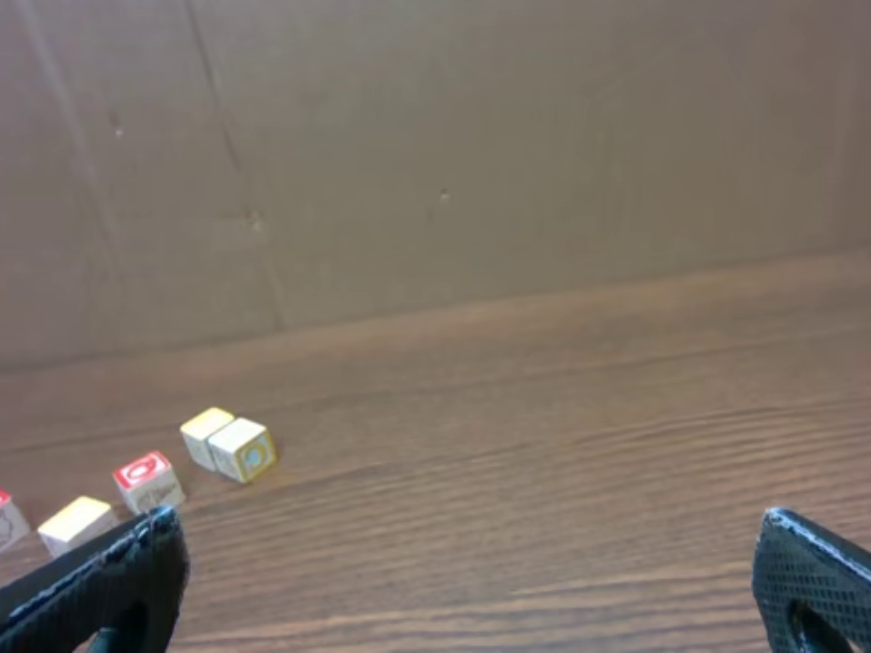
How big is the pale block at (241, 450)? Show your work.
Actual size ≈ 4.2 cm
Edge pixels: (218, 467), (267, 433)
Size in the image = sqrt((267 - 218)^2 + (467 - 433)^2) = 60 px
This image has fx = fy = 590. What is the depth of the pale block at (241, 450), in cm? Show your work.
Depth = focal length * actual size / size in the image = 590 * 4.2 / 60 = 41.3 cm
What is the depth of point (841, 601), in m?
0.073
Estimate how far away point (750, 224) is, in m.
0.622
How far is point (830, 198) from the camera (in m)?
0.615
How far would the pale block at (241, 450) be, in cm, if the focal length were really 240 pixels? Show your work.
Depth = focal length * actual size / size in the image = 240 * 4.2 / 60 = 16.8 cm
